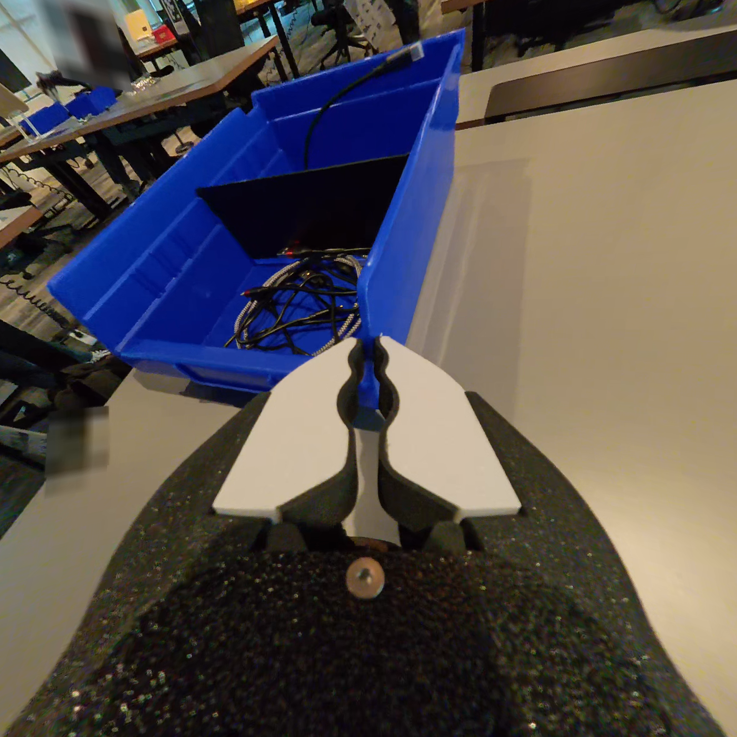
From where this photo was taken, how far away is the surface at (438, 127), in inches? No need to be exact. About 8 in.
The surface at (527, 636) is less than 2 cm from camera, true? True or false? False.
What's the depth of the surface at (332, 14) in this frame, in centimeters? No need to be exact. About 315 cm.
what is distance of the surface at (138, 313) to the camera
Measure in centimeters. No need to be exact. About 23 cm.
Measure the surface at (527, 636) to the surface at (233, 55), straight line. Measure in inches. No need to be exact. About 110 in.
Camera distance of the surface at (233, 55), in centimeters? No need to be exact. About 188 cm.
